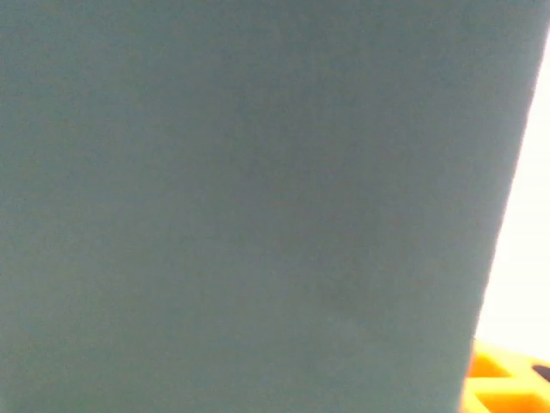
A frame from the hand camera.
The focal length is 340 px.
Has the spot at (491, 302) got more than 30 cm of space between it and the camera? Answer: Yes
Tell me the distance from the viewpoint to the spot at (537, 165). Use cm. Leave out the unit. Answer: 32
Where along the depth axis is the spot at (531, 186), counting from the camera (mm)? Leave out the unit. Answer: 329
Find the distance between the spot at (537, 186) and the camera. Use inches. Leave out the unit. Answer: 13
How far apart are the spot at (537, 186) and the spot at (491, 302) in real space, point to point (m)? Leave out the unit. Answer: 0.13
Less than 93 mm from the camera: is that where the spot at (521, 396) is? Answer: Yes
